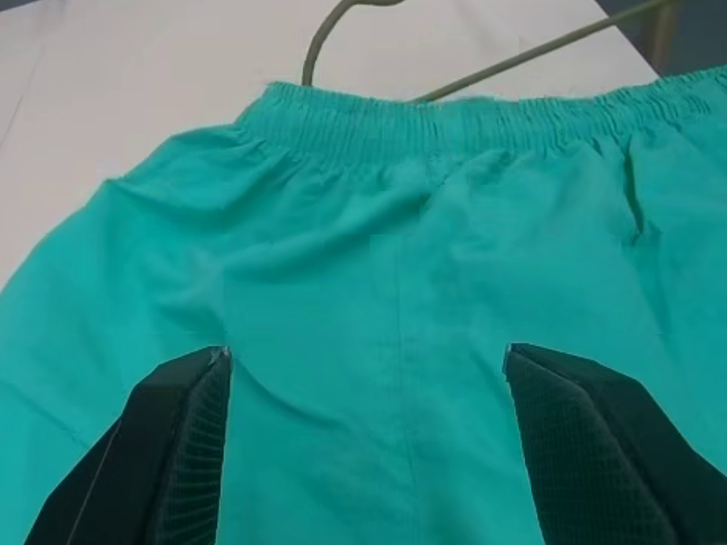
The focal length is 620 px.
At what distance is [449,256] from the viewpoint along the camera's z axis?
0.223 meters

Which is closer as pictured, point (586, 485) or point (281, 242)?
point (586, 485)

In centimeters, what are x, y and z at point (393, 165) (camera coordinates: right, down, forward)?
(1.3, -4.5, 26.7)

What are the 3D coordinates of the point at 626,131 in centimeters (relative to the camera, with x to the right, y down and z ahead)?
(10.8, -5.8, 26.1)

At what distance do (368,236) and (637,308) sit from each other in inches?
3.96

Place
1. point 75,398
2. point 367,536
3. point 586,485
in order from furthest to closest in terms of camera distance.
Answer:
1. point 75,398
2. point 367,536
3. point 586,485

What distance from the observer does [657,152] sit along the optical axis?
0.813 feet

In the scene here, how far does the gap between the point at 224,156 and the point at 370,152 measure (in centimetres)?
6.6

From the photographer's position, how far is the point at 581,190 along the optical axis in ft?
0.764

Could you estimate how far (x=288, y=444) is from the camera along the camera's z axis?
186 millimetres

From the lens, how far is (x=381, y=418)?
185 millimetres

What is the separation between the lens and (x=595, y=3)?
369 millimetres

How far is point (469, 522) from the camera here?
15.6 cm

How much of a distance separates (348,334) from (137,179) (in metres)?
0.135

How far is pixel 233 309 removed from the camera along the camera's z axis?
22.8cm

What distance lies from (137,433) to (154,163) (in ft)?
0.755

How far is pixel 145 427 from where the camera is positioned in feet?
0.237

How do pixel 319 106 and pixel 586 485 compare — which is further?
pixel 319 106

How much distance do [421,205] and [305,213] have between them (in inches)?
1.89

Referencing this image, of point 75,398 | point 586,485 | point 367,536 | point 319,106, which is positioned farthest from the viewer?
point 319,106

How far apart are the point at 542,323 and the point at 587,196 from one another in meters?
0.062

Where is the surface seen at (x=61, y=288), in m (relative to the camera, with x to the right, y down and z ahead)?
(-0.130, 0.007, 0.256)

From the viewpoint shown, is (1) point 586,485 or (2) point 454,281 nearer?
(1) point 586,485
